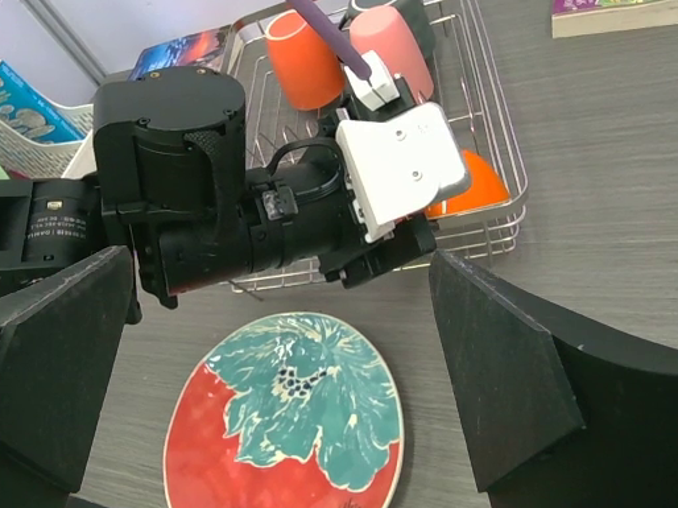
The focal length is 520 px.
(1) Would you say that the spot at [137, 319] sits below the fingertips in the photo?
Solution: Yes
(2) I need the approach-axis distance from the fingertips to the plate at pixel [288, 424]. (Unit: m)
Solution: About 0.056 meters
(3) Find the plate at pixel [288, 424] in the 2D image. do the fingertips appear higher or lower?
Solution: Higher
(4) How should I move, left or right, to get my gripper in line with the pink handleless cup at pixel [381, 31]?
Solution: Right
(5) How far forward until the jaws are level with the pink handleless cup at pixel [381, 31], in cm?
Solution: About 38.9 centimeters
